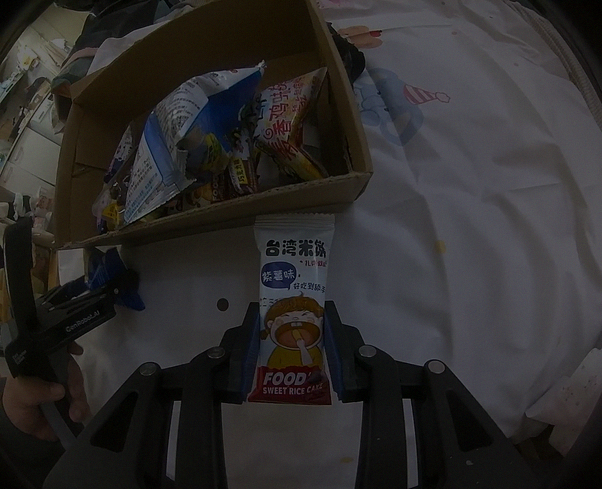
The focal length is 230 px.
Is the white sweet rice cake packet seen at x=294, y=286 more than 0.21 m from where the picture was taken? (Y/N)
N
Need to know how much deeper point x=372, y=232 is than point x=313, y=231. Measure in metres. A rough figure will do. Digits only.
0.05
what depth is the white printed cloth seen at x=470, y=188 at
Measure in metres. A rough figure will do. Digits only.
0.14
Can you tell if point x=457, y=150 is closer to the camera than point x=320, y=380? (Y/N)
N
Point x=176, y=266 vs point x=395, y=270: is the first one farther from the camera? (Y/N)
Y
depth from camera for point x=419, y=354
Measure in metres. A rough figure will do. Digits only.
0.13
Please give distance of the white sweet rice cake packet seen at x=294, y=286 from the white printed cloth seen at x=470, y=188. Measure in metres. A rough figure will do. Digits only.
0.16
